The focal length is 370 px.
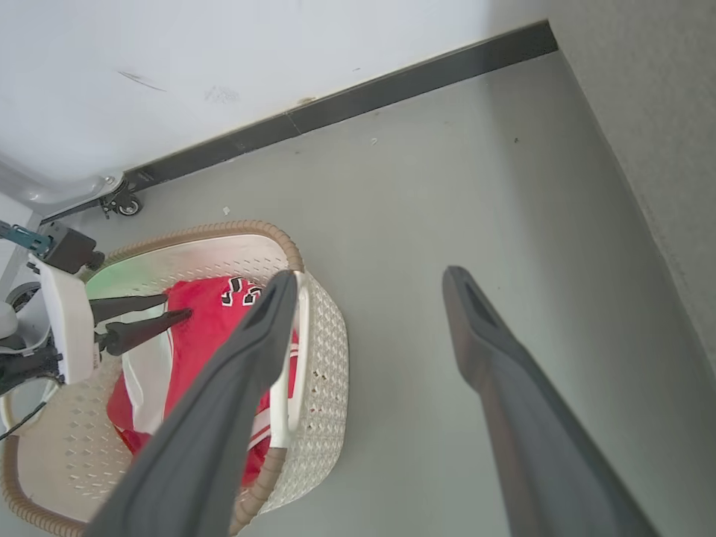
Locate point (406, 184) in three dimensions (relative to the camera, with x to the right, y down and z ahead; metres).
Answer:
(0.063, -0.107, 0.468)

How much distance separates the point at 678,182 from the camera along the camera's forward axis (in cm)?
18.7

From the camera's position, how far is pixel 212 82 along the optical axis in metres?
0.49

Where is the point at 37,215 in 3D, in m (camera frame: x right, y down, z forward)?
(-0.573, -0.094, 0.632)

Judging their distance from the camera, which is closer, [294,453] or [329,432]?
[294,453]

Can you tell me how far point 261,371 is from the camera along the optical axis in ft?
0.26

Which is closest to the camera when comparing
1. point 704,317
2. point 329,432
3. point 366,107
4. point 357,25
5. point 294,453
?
point 704,317

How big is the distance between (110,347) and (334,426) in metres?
0.21

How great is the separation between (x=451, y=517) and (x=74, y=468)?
36.6 cm

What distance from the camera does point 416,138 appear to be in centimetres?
49.4

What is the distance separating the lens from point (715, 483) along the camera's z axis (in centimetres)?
25.9

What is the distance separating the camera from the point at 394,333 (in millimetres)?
394

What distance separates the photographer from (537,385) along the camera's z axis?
0.234 feet

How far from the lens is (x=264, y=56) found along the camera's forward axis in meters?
0.46

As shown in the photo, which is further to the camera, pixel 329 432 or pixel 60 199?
pixel 60 199

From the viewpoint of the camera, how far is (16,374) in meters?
0.25

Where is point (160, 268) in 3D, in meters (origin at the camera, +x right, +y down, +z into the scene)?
(-0.204, 0.000, 0.376)

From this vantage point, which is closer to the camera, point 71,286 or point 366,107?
point 71,286

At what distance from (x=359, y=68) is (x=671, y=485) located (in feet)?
1.75

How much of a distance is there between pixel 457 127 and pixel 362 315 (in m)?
0.27

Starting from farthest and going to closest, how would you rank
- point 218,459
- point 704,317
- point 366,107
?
point 366,107
point 704,317
point 218,459

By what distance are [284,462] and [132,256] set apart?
26.3cm

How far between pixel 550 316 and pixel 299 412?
248 millimetres
